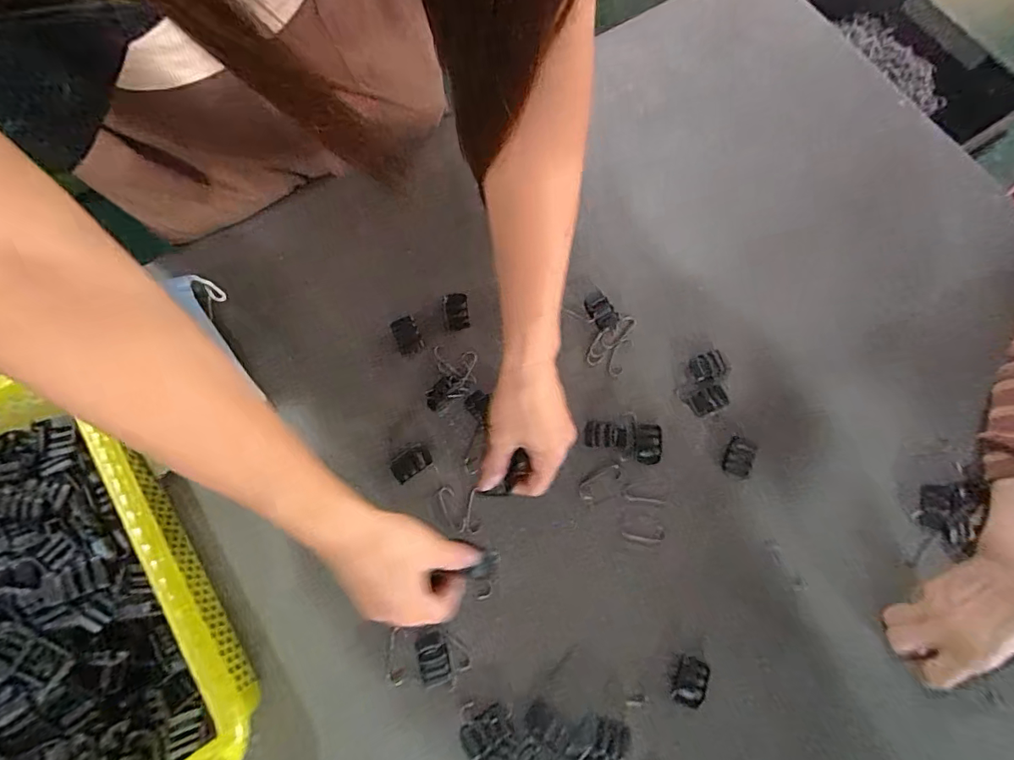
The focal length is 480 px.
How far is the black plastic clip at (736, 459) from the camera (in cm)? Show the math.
Opposite edges: (745, 437), (732, 476)
Physical size ≈ 3.9 cm
Apparent size = √((745 − 732)² + (476 − 437)²) = 41 px
Depth = focal length × physical size ÷ apparent size = 480 × 3.9 ÷ 41 = 45.7 cm
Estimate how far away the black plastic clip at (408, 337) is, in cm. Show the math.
Opposite edges: (400, 317), (414, 354)
Physical size ≈ 3.9 cm
Apparent size = √((414 − 400)² + (354 − 317)²) = 40 px
Depth = focal length × physical size ÷ apparent size = 480 × 3.9 ÷ 40 = 46.8 cm
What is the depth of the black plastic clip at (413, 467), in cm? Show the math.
Opposite edges: (393, 475), (429, 451)
Physical size ≈ 4.2 cm
Apparent size = √((429 − 393)² + (475 − 451)²) = 43 px
Depth = focal length × physical size ÷ apparent size = 480 × 4.2 ÷ 43 = 46.9 cm
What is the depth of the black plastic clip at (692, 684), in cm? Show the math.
Opposite edges: (689, 654), (690, 708)
Physical size ≈ 4.5 cm
Apparent size = √((690 − 689)² + (708 − 654)²) = 54 px
Depth = focal length × physical size ÷ apparent size = 480 × 4.5 ÷ 54 = 40.0 cm
